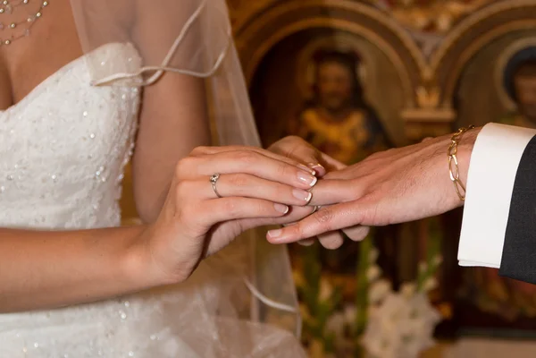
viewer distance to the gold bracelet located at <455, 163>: 96 cm
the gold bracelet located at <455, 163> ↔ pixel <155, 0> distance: 36 cm
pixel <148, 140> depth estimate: 116 cm
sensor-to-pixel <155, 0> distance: 113 cm
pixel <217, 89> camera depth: 125 cm
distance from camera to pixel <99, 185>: 114 cm
